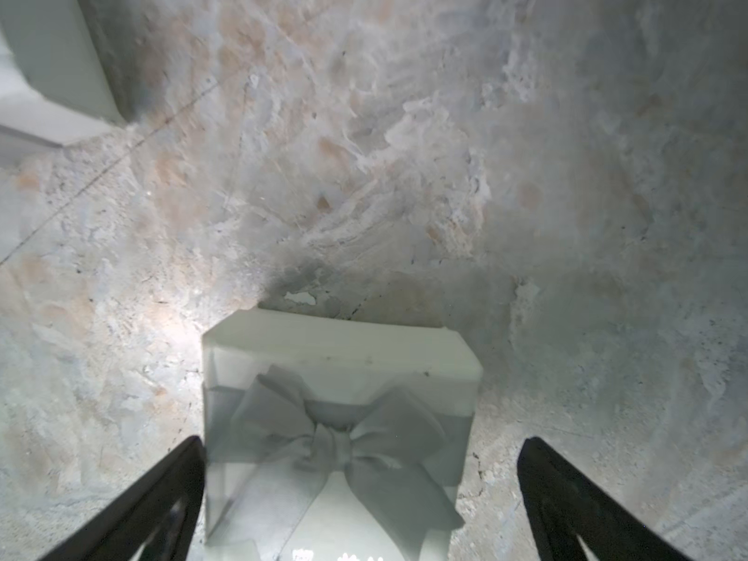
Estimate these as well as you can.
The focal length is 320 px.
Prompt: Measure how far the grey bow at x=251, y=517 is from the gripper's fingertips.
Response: about 3.2 cm

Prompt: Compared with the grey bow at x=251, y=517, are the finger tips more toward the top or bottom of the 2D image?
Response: top

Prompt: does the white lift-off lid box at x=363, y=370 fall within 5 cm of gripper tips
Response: yes

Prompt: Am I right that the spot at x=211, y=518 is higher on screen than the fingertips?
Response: no

